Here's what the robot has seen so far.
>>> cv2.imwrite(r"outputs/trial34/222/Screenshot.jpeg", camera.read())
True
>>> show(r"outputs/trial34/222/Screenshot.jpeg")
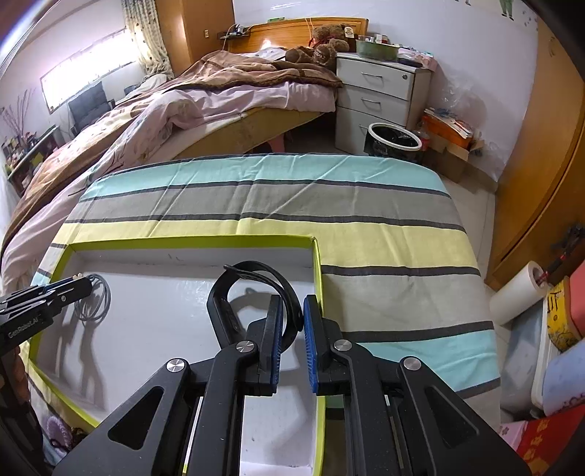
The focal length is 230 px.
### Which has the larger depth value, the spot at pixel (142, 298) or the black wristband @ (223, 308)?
the spot at pixel (142, 298)

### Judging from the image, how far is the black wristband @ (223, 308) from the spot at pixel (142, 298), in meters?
I'd say 0.087 meters.

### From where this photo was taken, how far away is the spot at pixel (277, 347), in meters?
Roughly 0.077 meters from the viewpoint.

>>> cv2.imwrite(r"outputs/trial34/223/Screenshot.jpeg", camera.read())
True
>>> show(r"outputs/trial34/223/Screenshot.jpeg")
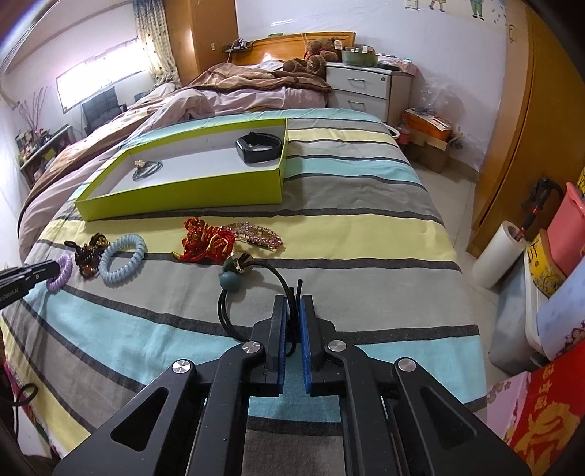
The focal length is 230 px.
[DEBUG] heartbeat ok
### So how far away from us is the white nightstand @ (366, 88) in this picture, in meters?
It's about 0.935 meters away.

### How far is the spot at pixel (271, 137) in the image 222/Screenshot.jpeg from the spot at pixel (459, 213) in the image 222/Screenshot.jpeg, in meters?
Somewhere around 0.982 meters.

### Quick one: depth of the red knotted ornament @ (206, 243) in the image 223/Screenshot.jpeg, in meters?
0.156 meters or so.

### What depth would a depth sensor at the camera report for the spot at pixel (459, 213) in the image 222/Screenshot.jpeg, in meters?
0.888 meters from the camera.

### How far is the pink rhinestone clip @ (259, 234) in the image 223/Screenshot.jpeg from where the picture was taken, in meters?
Maybe 0.169 meters.

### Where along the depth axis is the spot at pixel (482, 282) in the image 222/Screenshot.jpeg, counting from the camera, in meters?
The camera is 0.147 meters from the spot at pixel (482, 282) in the image 222/Screenshot.jpeg.

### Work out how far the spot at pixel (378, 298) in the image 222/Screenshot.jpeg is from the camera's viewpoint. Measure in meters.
It's roughly 0.151 meters from the lens.

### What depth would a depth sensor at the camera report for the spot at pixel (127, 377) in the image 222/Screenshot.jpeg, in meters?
Roughly 0.116 meters.

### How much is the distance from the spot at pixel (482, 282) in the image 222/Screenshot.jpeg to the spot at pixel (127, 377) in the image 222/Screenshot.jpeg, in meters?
It's about 0.308 meters.

